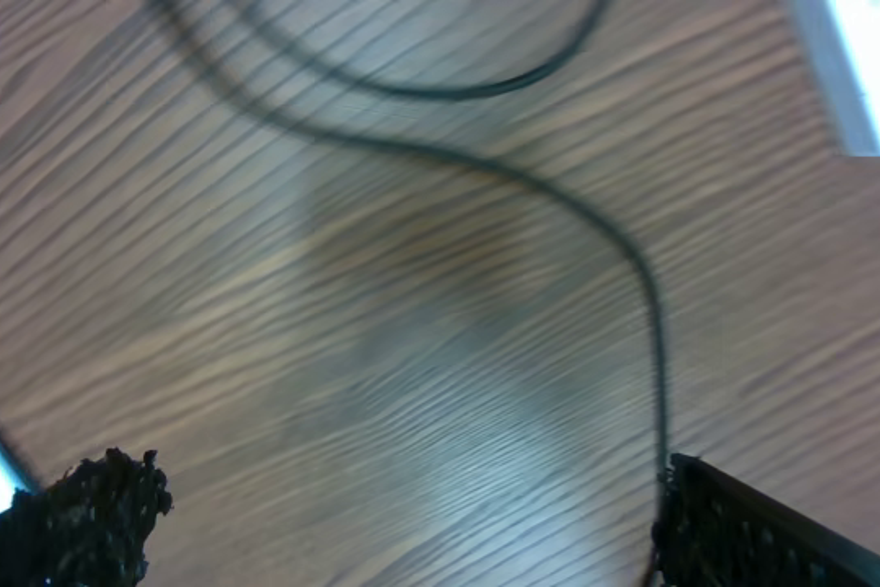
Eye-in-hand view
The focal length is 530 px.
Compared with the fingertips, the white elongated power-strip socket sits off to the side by 168 millimeters right.
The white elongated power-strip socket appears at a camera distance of 195 millimeters.
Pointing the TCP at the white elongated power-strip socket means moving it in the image up.
